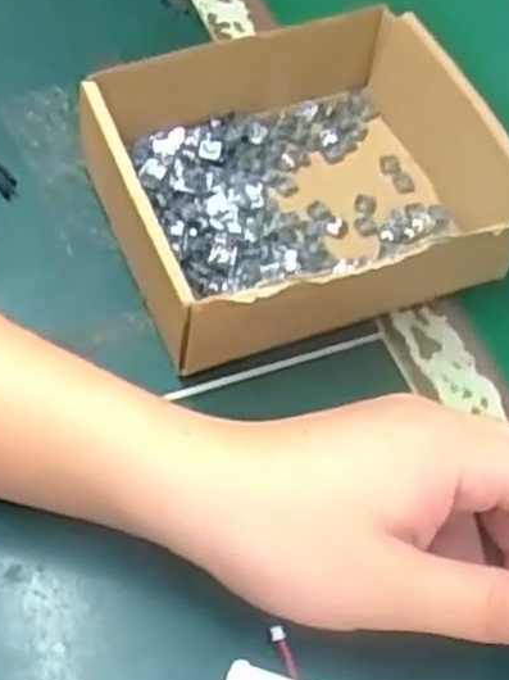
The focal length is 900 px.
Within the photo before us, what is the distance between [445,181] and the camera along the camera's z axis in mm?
439

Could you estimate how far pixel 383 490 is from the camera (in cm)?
28.9

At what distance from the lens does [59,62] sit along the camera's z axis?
0.561 meters

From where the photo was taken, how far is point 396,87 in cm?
46.3

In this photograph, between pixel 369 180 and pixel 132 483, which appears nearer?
pixel 132 483

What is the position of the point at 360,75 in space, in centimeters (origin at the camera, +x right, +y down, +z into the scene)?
(5.5, -13.7, 48.1)

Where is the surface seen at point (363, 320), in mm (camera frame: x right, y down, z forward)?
(48, -9, 410)

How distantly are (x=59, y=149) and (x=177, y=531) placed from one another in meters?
0.223

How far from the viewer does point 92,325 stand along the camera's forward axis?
398 millimetres

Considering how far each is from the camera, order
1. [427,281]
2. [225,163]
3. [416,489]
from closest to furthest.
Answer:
[416,489] < [427,281] < [225,163]

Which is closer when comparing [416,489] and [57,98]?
[416,489]

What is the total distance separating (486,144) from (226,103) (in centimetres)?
13.1

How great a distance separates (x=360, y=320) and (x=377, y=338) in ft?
0.042

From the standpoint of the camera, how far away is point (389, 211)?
17.60 inches

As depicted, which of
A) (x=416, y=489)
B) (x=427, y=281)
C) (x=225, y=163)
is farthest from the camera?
(x=225, y=163)

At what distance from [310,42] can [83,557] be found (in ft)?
0.889

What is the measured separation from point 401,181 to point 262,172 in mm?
69

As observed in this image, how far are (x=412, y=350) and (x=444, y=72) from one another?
12.5 centimetres

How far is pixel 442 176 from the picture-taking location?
44.2 cm

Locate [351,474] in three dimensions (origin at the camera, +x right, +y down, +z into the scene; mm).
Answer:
(31, 44, 292)

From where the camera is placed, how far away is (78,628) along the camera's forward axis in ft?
1.047

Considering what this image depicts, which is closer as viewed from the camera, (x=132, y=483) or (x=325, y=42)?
(x=132, y=483)

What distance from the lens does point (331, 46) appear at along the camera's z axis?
1.501ft
